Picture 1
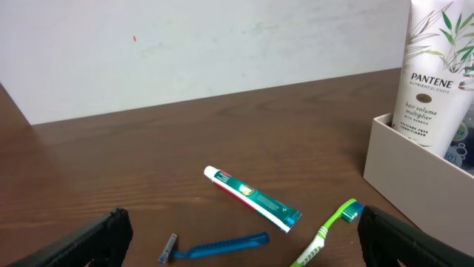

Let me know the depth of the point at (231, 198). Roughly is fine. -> ~13 in
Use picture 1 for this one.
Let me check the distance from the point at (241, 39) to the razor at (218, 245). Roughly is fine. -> ~17 in
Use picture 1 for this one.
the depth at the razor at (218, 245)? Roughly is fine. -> ~10 in
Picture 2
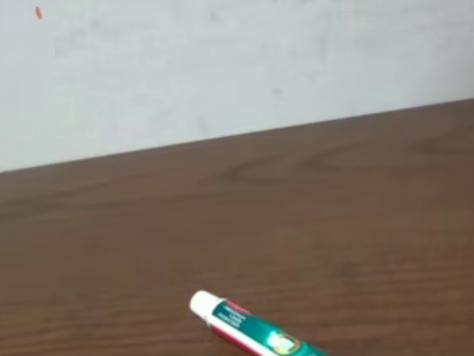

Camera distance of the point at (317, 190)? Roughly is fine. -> ~19 in
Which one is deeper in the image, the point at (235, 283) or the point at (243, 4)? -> the point at (243, 4)
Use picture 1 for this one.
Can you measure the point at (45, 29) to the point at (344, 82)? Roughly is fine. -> ~27 in
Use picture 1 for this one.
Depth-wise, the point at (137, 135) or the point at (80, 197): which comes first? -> the point at (80, 197)
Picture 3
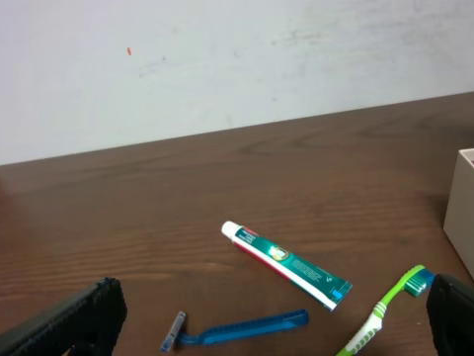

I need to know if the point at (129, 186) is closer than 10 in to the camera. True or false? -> false
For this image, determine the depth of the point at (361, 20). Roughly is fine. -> ~20 in
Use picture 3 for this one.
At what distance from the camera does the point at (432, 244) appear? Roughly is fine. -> ~12 in
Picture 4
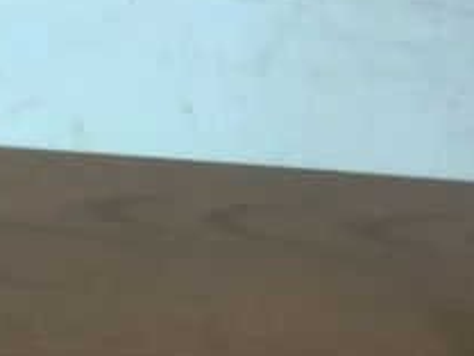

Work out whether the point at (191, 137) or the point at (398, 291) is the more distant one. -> the point at (191, 137)
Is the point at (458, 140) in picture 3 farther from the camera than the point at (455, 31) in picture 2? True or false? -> false
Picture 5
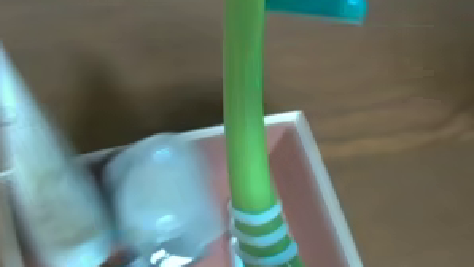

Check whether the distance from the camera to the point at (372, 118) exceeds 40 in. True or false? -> false
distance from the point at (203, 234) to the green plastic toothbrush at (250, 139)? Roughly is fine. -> ~9 in
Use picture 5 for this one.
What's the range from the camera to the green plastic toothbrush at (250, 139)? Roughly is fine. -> ~3 in
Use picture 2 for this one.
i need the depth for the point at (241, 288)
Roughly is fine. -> ~15 in
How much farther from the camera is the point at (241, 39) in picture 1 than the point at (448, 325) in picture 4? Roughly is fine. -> 4 in
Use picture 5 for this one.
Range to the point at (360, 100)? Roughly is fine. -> ~19 in
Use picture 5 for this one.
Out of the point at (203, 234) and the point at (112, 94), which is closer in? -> the point at (203, 234)
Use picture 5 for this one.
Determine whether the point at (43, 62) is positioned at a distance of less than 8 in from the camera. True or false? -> false
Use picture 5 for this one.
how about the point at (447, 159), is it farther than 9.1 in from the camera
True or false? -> true
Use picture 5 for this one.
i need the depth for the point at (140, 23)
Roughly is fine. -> ~18 in
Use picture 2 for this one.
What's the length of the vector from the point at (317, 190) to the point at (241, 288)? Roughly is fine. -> ~6 in
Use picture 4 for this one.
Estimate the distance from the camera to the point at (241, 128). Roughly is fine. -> ~24 in
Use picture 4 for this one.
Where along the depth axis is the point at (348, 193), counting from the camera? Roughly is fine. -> ~24 in
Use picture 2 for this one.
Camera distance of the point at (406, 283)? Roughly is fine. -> ~14 in
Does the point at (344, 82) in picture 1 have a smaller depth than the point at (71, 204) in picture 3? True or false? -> false
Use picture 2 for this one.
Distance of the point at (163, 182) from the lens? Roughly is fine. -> ~22 in
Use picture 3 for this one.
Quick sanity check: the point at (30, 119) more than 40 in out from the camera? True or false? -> false
